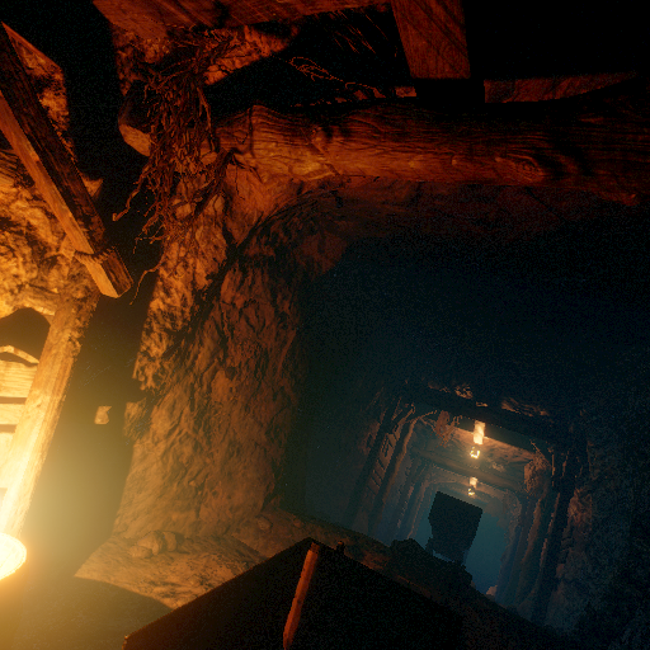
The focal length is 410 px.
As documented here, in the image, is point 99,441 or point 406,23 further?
point 99,441

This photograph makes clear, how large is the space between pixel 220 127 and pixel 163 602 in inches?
161

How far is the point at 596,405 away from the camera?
824 cm

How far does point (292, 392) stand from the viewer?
20.7 ft

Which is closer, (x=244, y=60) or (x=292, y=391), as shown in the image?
(x=244, y=60)

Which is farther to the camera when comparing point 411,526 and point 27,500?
point 411,526

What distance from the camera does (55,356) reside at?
2.62 m

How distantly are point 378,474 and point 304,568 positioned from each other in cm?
970

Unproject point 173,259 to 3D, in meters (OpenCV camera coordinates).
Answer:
(-1.41, -0.59, 3.78)

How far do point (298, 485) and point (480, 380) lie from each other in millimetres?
5528

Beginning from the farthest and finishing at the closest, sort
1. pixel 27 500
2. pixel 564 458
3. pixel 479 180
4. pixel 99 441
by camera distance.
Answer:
pixel 564 458
pixel 99 441
pixel 27 500
pixel 479 180

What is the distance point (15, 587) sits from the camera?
202 cm

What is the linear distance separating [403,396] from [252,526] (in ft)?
19.9

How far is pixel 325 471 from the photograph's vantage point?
945 centimetres

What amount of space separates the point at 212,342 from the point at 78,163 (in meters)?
2.52

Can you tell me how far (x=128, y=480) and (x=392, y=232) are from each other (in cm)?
437

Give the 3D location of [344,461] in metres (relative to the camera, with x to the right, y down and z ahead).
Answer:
(0.51, 3.66, 10.55)

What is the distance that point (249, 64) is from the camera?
104 inches

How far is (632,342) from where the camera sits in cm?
666

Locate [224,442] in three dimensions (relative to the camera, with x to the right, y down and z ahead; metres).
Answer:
(-1.39, 1.63, 5.42)

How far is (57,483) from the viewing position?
353 cm

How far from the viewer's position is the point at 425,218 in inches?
186

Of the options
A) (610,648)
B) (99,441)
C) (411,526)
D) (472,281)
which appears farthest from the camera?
(411,526)
